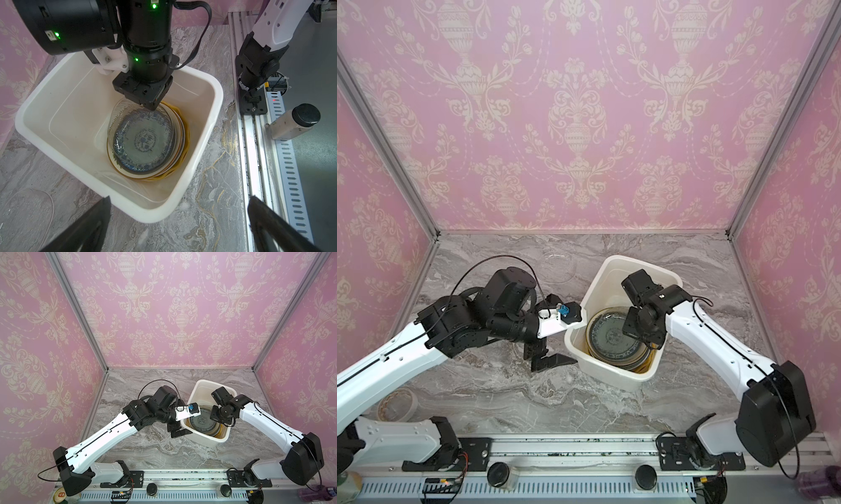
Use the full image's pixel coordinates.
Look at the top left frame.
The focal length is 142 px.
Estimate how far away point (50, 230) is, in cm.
34.4
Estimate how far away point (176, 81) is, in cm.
29.0
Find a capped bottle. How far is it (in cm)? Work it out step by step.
Location: (293, 124)
Opposite edges: (288, 110), (300, 135)
Size in pixels = √((300 − 288)² + (135 − 110)²) = 28 px
Real size ≈ 5.6 cm
Depth = focal length × real size / size in pixels = 142 × 5.6 / 28 = 28.4 cm
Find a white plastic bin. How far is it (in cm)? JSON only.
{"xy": [217, 87], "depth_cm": 23.2}
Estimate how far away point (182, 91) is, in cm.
30.5
